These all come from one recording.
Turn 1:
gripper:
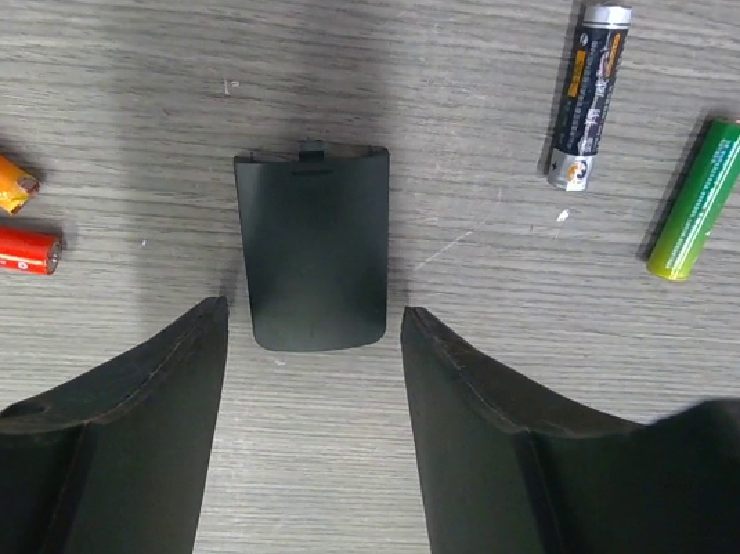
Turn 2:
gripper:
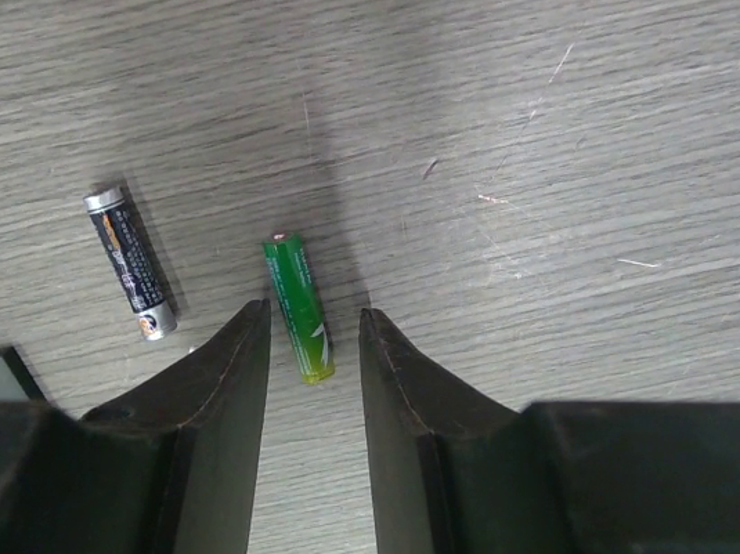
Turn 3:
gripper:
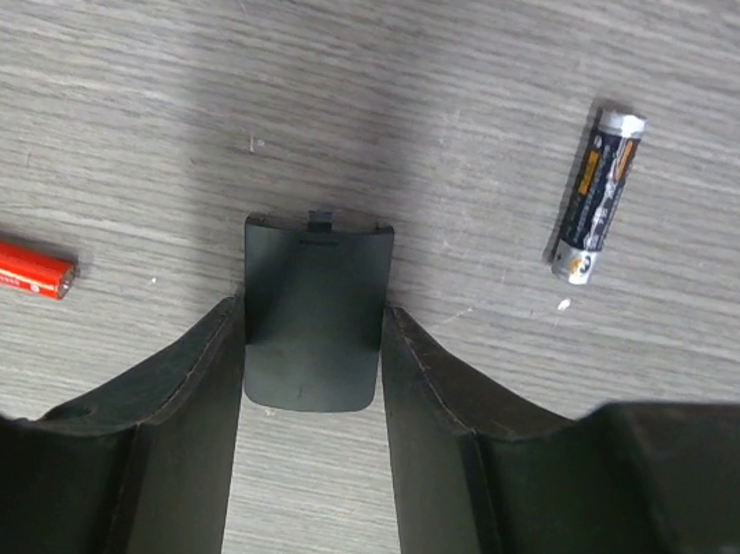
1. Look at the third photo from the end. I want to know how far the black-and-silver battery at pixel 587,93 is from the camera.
12.3 centimeters.
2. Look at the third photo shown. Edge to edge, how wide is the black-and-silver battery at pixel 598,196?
1.0 centimeters.
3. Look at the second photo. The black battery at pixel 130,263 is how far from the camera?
14.1 centimeters.
